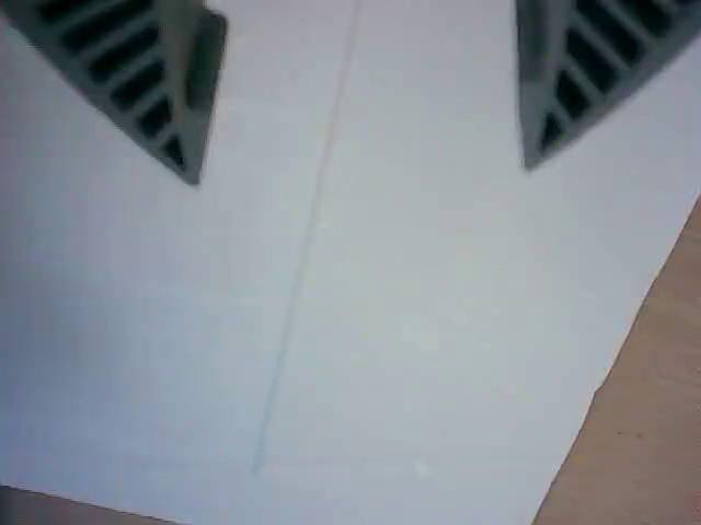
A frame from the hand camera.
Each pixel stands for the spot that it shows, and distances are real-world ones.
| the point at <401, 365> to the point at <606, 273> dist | 0.146 m |
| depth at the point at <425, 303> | 0.319 m |
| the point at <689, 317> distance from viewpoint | 0.318 m |
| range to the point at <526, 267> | 0.317 m |
